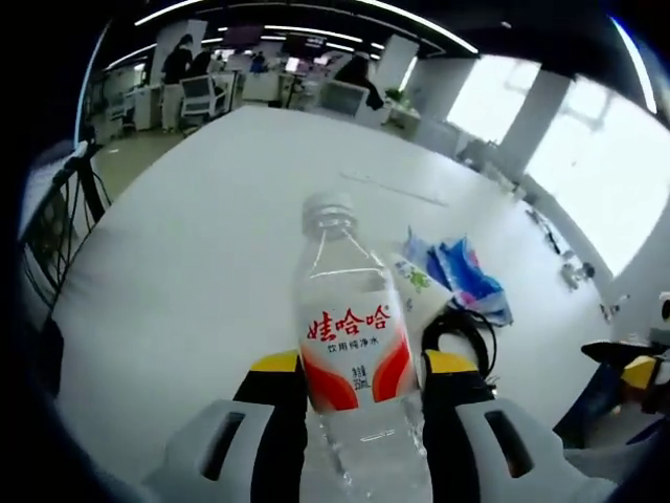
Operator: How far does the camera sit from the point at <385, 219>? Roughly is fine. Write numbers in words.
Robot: Thirty-nine centimetres.
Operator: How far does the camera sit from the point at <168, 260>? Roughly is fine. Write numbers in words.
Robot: Twenty centimetres.
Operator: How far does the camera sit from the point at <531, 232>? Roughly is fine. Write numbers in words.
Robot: Seventy-eight centimetres.
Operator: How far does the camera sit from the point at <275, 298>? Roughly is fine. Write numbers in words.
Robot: Twenty-two centimetres.
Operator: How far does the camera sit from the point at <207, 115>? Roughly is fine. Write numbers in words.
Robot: One hundred eighty centimetres.
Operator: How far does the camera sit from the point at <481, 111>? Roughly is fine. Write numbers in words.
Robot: Two hundred sixty-five centimetres.
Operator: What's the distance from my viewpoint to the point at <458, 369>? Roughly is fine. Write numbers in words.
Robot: Eight centimetres.
